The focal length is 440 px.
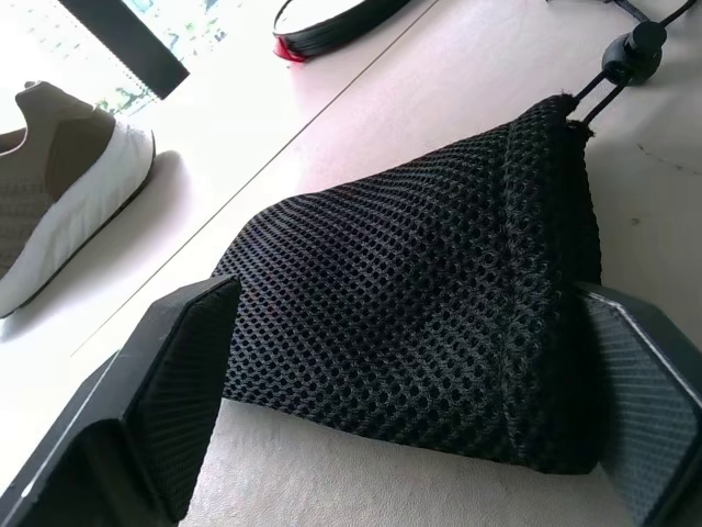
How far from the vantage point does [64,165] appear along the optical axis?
0.34 metres

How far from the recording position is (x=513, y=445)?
0.08 metres

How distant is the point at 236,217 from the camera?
0.803ft

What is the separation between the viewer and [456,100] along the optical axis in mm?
185

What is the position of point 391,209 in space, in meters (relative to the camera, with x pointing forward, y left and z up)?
(0.133, -0.012, 0.017)

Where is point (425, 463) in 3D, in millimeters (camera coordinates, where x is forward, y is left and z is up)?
(103, -18, -47)

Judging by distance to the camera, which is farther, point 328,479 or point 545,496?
point 328,479

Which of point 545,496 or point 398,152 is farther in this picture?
point 398,152

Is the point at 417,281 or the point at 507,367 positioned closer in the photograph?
the point at 507,367

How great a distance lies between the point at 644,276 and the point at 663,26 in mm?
86

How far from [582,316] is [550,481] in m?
0.03

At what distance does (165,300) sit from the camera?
0.08 meters

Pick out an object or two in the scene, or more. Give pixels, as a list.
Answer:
- mesh fabric (418, 329)

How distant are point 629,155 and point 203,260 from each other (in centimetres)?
20.0

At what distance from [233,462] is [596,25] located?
0.20 metres

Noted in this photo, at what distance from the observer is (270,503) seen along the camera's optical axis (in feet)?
0.40

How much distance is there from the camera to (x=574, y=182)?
0.337 ft

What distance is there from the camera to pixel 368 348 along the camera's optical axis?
0.381 feet
